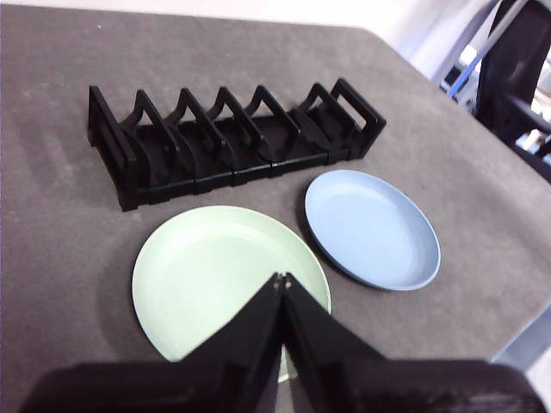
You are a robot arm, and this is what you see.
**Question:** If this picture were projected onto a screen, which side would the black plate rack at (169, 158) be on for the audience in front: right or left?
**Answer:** left

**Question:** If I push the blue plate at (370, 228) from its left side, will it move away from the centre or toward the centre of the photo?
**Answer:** away from the centre

